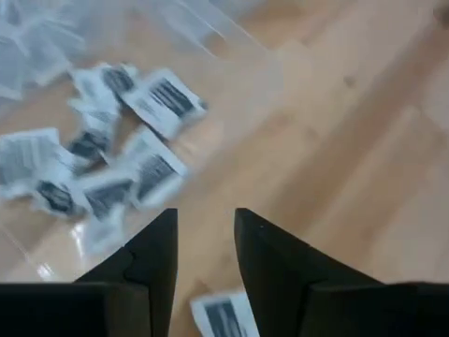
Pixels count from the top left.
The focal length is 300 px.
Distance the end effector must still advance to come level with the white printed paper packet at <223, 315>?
2.4 inches
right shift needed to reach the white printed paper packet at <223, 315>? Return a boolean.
true
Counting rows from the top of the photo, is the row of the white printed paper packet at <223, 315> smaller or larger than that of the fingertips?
larger
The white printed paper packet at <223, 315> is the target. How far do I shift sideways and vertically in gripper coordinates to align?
right by 0.7 inches, down by 4.1 inches
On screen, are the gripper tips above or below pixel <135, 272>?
above
